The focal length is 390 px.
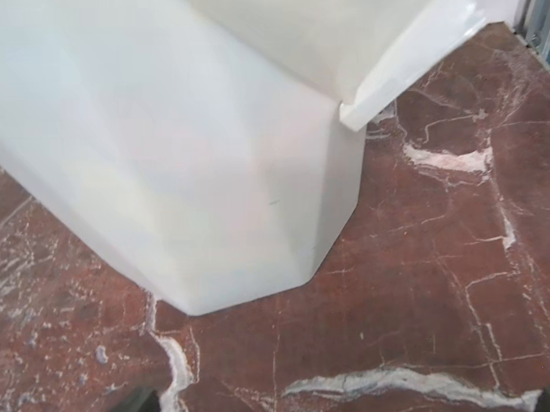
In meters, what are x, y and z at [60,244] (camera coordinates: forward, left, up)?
(0.272, 0.128, -0.021)

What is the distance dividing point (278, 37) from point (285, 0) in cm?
1.1

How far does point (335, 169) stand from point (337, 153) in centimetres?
1.1

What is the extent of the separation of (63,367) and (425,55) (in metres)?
0.217

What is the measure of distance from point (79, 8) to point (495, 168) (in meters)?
0.256

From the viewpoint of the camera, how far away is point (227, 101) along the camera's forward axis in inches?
4.62

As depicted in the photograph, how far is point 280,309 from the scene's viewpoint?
21.7cm

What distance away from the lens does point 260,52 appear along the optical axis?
10.8 centimetres

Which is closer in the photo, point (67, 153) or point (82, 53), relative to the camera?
point (82, 53)

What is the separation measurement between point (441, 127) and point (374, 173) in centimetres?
7.3

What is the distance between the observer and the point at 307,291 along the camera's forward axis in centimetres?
22.1

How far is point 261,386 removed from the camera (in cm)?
19.4

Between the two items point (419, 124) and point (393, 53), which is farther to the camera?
point (419, 124)

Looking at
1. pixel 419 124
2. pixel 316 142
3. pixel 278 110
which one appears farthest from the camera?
pixel 419 124

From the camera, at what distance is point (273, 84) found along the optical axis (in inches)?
4.66

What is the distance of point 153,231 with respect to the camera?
16.0 centimetres

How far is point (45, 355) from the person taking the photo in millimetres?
226

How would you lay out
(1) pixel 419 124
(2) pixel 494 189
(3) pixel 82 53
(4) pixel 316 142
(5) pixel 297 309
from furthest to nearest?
(1) pixel 419 124 → (2) pixel 494 189 → (5) pixel 297 309 → (4) pixel 316 142 → (3) pixel 82 53

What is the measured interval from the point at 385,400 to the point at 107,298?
159 millimetres

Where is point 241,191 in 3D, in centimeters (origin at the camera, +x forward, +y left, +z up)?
(14.9, 1.1, 0.5)

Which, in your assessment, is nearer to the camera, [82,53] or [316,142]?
[82,53]

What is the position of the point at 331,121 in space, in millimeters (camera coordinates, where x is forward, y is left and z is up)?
(143, -22, 30)

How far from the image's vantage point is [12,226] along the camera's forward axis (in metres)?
0.288
